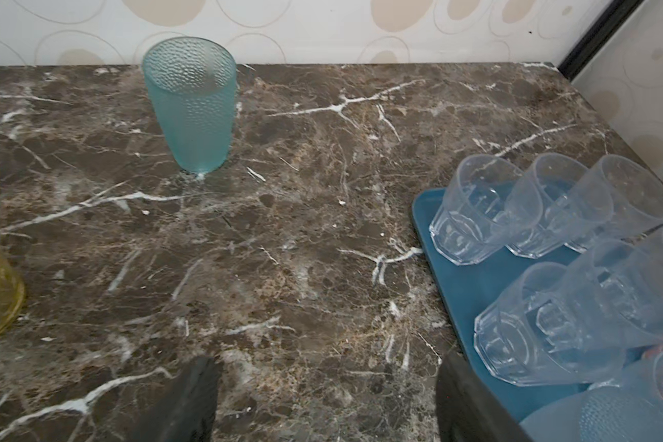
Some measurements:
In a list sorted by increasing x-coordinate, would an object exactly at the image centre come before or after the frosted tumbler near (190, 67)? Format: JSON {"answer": "after"}
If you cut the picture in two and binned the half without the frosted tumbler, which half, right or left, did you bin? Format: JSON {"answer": "right"}
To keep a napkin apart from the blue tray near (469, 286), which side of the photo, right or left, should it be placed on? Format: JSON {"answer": "left"}
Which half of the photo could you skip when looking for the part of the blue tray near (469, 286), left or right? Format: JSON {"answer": "left"}
